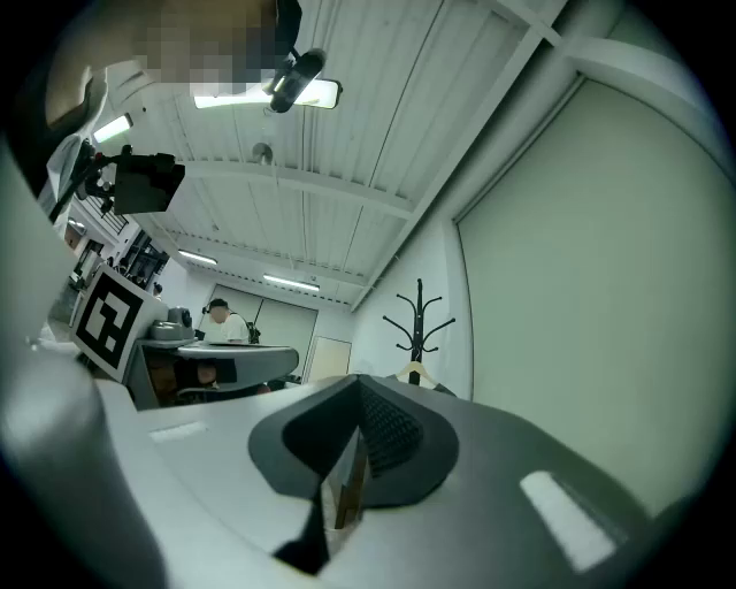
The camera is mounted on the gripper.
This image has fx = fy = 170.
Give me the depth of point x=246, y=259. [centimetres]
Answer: approximately 315.5 centimetres
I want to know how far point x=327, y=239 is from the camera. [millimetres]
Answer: approximately 2602 millimetres
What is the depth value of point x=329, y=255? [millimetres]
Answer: approximately 2991 millimetres
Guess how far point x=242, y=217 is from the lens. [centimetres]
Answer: approximately 229.9 centimetres
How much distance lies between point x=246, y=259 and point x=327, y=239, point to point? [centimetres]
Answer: approximately 196.5 centimetres
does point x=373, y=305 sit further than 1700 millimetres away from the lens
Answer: yes
